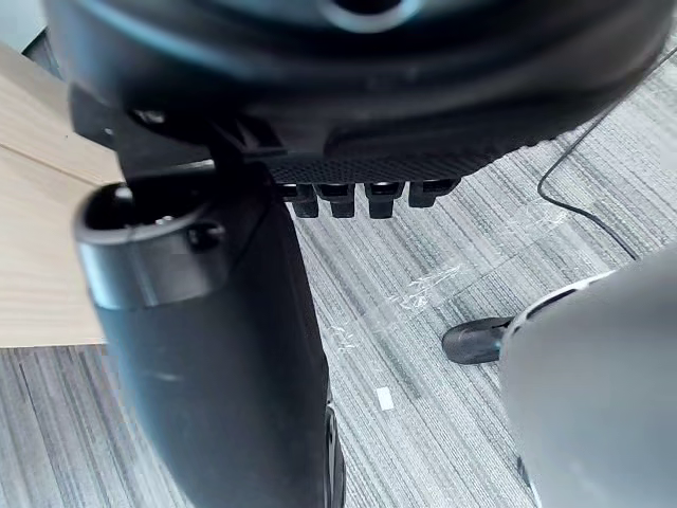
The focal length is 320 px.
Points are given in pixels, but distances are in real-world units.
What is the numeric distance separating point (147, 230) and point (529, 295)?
0.626 metres

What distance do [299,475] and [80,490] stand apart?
102.6cm

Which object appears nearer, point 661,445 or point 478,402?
point 661,445

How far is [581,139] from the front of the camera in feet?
1.896

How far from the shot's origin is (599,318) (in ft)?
0.494

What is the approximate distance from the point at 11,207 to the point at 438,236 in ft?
2.156

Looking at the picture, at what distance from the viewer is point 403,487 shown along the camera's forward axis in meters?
0.559

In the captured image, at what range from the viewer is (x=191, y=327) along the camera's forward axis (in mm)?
45

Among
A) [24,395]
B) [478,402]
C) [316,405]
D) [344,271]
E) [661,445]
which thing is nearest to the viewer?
[316,405]

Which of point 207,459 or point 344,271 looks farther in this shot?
point 344,271

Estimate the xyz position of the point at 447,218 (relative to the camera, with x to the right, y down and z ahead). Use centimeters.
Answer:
(19.9, -8.0, 61.6)

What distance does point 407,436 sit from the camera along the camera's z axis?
0.571 metres

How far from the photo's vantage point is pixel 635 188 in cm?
54.2

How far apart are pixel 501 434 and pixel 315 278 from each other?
43.3 centimetres

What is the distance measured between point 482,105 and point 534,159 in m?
0.663

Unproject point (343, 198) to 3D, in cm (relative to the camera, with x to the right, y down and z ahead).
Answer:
(-0.1, -2.2, 11.3)

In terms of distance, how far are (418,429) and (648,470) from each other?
499 millimetres

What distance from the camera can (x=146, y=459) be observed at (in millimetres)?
691

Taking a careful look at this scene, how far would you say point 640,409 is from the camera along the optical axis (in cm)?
12.6

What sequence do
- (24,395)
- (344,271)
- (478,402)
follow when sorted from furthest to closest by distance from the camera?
1. (24,395)
2. (344,271)
3. (478,402)

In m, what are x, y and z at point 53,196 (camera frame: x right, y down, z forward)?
(-0.468, -0.102, 0.501)

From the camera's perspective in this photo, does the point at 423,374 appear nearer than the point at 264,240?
No

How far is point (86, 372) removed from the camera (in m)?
0.776
